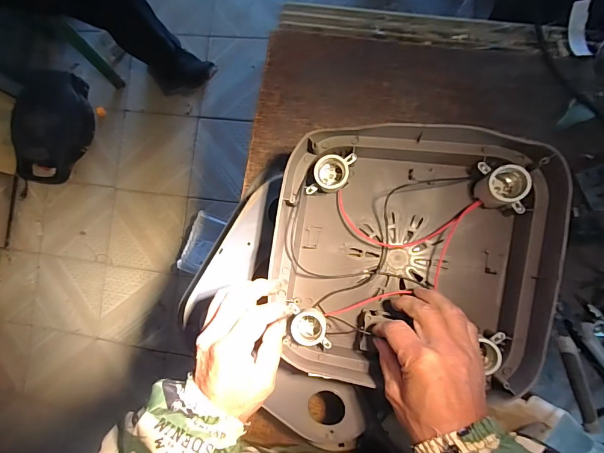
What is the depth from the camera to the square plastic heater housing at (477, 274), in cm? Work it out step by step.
Opposite edges: (270, 258), (565, 258)
Physical size across the line of sight ≈ 31.3 cm
Size in pixels = 565 − 270 = 295 px
Focal length ≈ 370 px
Depth = focal length × physical size / size in pixels = 370 × 31.3 / 295 = 39.3 cm
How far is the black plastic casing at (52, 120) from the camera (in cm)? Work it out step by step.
Opposite edges: (52, 69), (52, 184)
Physical size across the line of sight ≈ 40.6 cm
Size in pixels = 184 − 69 = 115 px
Depth = focal length × physical size / size in pixels = 370 × 40.6 / 115 = 130.6 cm
